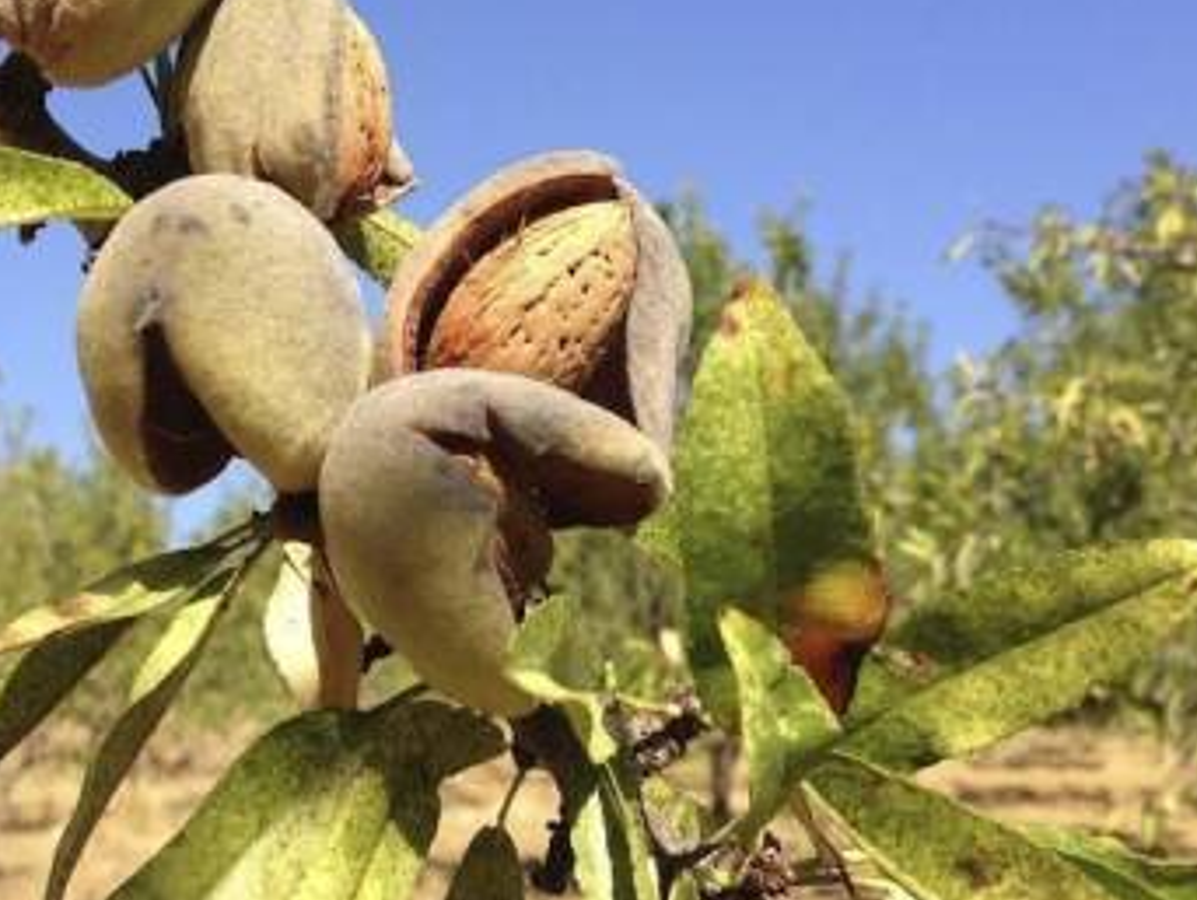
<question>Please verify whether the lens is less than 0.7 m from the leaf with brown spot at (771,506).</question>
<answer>yes</answer>
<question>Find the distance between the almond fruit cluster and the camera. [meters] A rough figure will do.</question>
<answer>The depth is 0.29 m.</answer>
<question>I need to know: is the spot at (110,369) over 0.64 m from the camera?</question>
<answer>no</answer>
